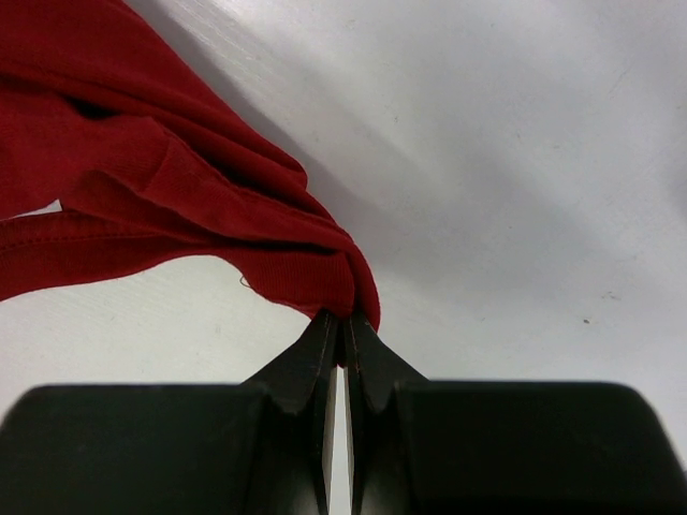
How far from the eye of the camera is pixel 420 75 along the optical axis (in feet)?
0.470

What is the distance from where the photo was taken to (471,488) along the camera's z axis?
2.9 centimetres

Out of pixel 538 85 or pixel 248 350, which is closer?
pixel 538 85

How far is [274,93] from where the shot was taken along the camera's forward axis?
14.6 cm

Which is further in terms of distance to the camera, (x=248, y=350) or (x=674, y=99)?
(x=248, y=350)

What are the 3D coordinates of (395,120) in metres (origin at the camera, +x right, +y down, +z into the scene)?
(0.020, -0.049, 0.152)

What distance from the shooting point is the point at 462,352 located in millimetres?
218

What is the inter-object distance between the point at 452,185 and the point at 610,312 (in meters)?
0.111

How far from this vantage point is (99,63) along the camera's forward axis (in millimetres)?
130

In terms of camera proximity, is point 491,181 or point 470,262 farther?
point 470,262

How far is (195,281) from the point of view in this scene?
19.1 centimetres

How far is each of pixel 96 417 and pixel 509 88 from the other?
0.508 ft

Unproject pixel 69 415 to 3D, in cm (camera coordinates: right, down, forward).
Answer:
(-2.1, 1.2, 3.2)

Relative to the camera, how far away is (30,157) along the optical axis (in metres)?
0.135

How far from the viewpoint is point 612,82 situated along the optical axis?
14.5 cm

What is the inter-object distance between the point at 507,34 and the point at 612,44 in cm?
3.6

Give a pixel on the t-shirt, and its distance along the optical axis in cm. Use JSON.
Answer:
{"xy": [161, 204], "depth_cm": 14.5}

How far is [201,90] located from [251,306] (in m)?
0.098
